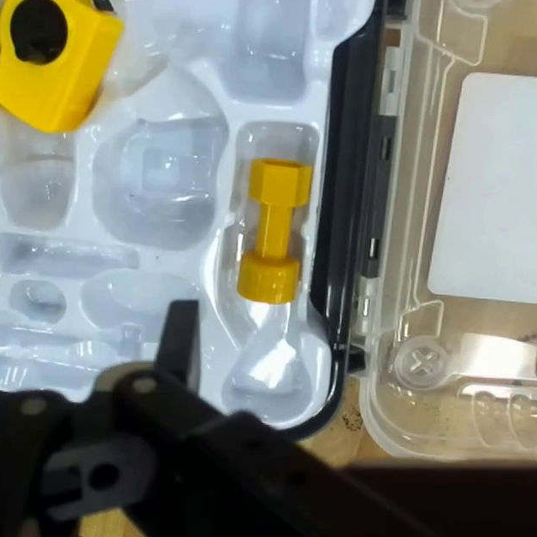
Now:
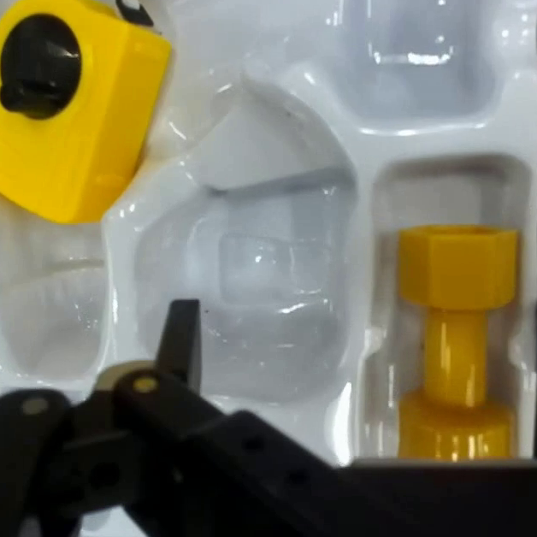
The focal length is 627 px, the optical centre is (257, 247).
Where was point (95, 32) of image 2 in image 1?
[78, 16]
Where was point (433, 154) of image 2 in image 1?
[268, 120]
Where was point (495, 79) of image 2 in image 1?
[307, 82]
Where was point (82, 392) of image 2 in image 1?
[52, 236]
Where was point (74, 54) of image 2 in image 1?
[63, 27]
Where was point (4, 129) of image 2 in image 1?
[10, 67]
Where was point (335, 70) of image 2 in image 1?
[222, 60]
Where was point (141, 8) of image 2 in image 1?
out of view
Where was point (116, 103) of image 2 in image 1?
[87, 63]
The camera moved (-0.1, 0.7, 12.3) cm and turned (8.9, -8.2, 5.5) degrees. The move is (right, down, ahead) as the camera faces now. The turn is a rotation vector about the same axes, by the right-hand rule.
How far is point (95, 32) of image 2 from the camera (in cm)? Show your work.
In image 1: (78, 16)
Lens distortion: small
Corrected for the turn = (78, 16) rotated by (-8.9, 8.2, -5.5) degrees = (162, 139)
Disparity in y = 139 − 32 = 107 px
Pixels from centre = 139 − 247 = -108 px
Depth = (focal length × move down − pixels from centre × move ahead) / disparity = (627 × 0.7 − (-108) × 12.3) / 107 = (438.9 − (-1328.4)) / 107 = 1767.3 / 107 = 16.5 cm
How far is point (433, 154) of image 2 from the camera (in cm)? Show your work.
In image 1: (268, 120)
Lens distortion: small
Corrected for the turn = (268, 120) rotated by (-8.9, 8.2, -5.5) degrees = (350, 213)
Disparity in x = 350 − 433 = -83 px
Pixels from centre = 350 − 257 = 93 px
Depth = (focal length × move right − pixels from centre × move ahead) / disparity = (627 × (-0.1) − 93 × 12.3) / (-83) = (-62.7 − 1143.9) / (-83) = -1206.6 / (-83) = 14.5 cm
